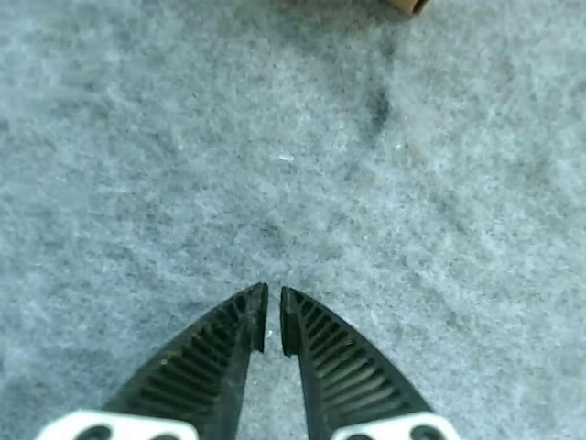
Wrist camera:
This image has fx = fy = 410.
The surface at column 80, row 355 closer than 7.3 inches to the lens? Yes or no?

yes

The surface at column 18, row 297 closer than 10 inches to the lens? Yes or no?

yes

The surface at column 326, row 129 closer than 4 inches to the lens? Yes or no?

no

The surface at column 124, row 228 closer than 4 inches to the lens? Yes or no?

no

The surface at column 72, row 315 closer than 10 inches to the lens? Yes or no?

yes

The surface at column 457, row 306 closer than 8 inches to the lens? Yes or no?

yes

